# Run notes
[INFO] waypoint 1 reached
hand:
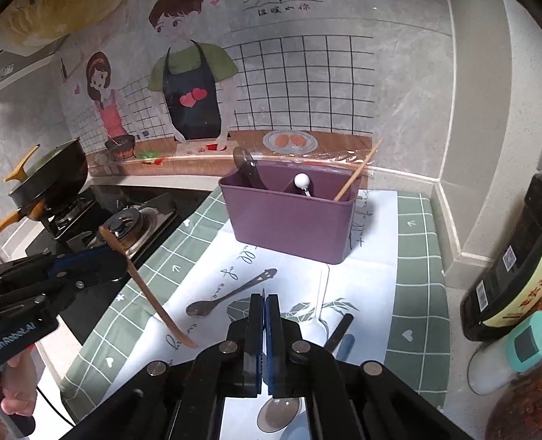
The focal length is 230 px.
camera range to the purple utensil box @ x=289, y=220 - 30.5 cm.
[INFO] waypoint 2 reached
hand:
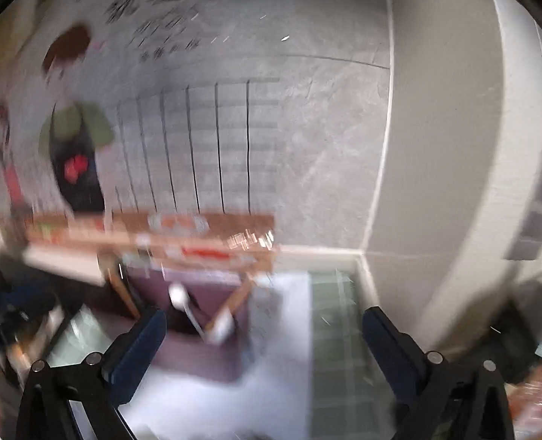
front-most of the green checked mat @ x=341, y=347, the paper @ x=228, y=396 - The paper.
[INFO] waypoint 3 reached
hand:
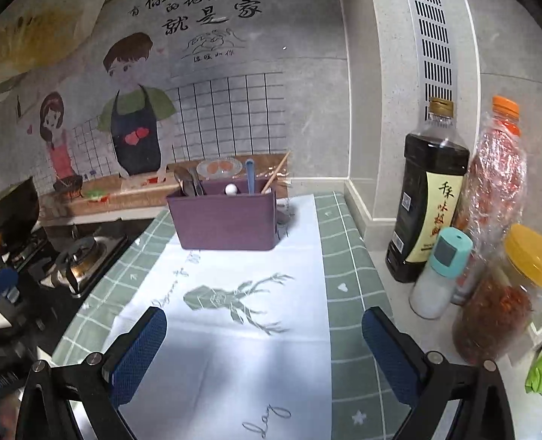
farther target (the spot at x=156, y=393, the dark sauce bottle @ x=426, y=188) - The dark sauce bottle @ x=426, y=188.
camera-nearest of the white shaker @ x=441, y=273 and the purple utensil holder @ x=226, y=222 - The white shaker.
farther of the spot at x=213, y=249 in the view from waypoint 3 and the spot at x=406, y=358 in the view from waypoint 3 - The spot at x=213, y=249 in the view from waypoint 3.
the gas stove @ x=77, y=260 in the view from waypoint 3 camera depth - 35.7 cm.
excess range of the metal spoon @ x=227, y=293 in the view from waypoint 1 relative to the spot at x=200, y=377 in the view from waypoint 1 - 25.1 cm.
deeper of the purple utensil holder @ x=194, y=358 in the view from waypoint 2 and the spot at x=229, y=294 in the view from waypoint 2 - The spot at x=229, y=294 in the view from waypoint 2.
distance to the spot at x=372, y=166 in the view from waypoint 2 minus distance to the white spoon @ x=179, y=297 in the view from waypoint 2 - 6.4 cm.
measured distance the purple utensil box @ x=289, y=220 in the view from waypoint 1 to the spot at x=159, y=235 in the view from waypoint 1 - 27.1 cm.
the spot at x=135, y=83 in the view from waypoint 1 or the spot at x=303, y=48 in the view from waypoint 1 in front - The spot at x=303, y=48 in the view from waypoint 1.
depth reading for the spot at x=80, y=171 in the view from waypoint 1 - 56.4 cm.
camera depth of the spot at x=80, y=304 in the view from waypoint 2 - 30.0 cm.
